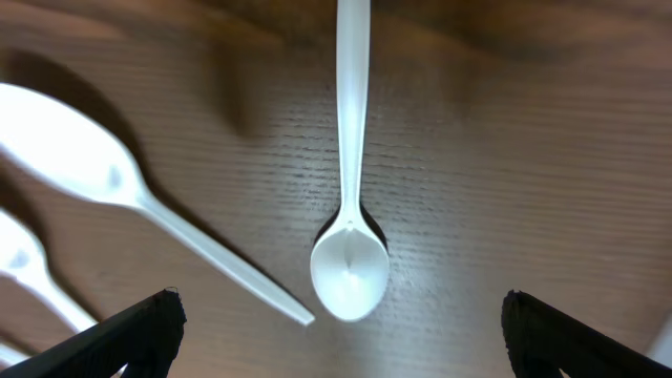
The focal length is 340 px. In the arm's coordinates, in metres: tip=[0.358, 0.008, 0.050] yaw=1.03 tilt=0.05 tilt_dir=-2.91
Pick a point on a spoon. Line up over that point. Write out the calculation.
Spoon: pixel (349, 257)
Going straight down, the gripper lands at: (342, 212)
Gap right in the image ≈ 0.003 m
Gap up in the image ≈ -0.021 m
Image right, in the arm's axes = (cos(yaw), sin(yaw)) = (cos(1.03), sin(1.03)) = (0.515, 0.857)
Image up, in the arm's axes = (-sin(yaw), cos(yaw)) = (-0.857, 0.515)
Move = gap right * image right + gap up * image up = 0.003 * (0.515, 0.857) + (-0.021) * (-0.857, 0.515) = (0.020, -0.008) m
Target = tip + move = (0.358, 0.008) + (0.020, -0.008) = (0.378, 0.000) m
Length of the move = sqrt(0.020^2 + (-0.008)^2) = 0.022 m
Lined up already (within 0.02 m)? 0.022 >= 0.02, so no
